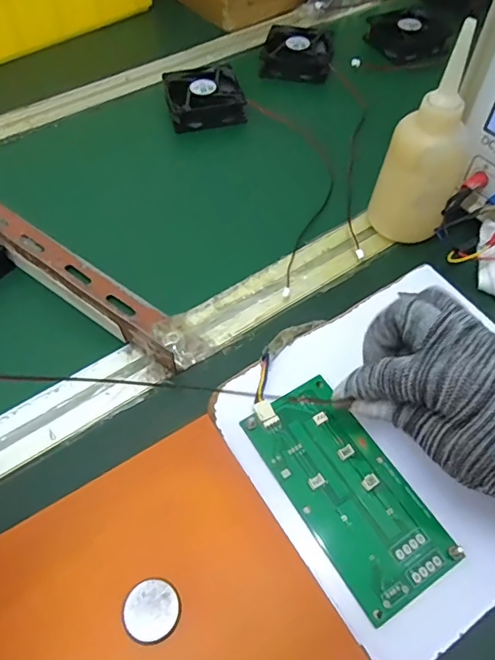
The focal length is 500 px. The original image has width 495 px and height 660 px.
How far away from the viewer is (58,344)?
1.382ft

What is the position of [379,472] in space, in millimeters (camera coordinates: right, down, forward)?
(80, 87, 302)

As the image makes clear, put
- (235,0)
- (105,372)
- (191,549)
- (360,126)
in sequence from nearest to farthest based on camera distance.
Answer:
(191,549) < (105,372) < (360,126) < (235,0)

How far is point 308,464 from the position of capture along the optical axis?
0.304 metres

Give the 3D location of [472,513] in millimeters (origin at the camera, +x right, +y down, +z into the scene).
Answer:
(132, 108, 290)

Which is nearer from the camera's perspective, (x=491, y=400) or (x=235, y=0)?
(x=491, y=400)

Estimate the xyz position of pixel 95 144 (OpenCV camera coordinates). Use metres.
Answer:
(-0.168, -0.205, 0.548)

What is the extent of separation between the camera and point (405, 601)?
0.868 ft

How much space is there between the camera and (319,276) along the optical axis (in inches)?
16.24

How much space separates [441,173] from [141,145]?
0.335 m

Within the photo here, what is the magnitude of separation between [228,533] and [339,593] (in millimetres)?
67

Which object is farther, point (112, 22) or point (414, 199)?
point (112, 22)

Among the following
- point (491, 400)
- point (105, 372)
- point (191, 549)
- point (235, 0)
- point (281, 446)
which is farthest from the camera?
point (235, 0)

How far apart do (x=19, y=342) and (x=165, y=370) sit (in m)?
0.139

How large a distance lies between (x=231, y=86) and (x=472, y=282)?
1.105 feet

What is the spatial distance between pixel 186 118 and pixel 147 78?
3.65 inches

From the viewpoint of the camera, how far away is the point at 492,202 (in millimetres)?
409

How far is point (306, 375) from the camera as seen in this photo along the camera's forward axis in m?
0.340

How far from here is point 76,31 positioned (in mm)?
629

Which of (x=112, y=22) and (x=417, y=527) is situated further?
(x=112, y=22)

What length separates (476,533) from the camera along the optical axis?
28.6 centimetres

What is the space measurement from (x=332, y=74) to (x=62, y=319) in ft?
1.371

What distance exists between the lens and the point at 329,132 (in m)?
0.528
